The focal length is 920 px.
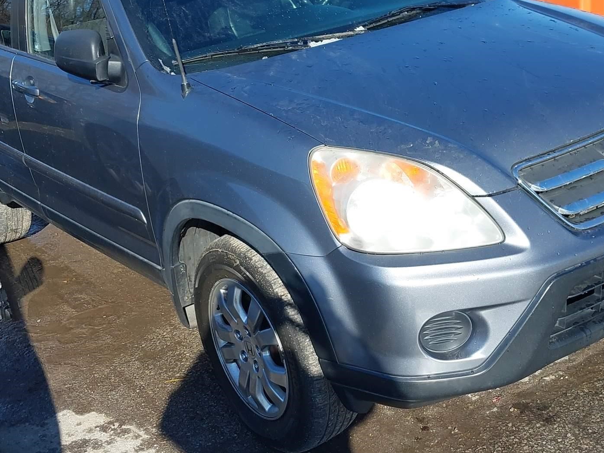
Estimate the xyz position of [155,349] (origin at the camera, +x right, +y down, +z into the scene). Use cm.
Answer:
(-68, 57, 434)

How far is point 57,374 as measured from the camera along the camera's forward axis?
14.0 ft

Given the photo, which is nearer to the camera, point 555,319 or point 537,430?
point 555,319

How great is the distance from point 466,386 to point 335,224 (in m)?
0.64

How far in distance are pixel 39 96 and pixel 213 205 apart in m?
1.44

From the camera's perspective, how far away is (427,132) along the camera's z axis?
114 inches

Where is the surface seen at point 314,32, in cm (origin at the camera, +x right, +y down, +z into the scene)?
(5, -78, 366)

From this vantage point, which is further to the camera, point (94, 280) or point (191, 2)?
point (94, 280)

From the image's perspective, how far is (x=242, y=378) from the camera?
11.4 ft

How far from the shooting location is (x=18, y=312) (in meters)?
4.97

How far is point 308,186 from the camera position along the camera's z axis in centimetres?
285

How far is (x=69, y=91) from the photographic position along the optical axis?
3927 millimetres

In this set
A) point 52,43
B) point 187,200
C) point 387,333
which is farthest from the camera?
point 52,43

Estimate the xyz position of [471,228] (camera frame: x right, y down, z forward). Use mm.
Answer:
(511, 4, 2756)

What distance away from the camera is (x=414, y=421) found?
3488 millimetres

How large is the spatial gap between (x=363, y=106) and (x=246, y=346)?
0.98 m

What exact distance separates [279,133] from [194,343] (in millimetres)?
1646

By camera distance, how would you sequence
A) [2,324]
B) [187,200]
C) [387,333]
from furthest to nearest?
[2,324] > [187,200] > [387,333]

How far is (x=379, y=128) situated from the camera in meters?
2.91

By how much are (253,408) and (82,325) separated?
1615 millimetres

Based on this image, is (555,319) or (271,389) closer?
(555,319)

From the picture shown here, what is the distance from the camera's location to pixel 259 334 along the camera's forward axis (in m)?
3.25

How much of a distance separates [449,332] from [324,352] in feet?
1.36
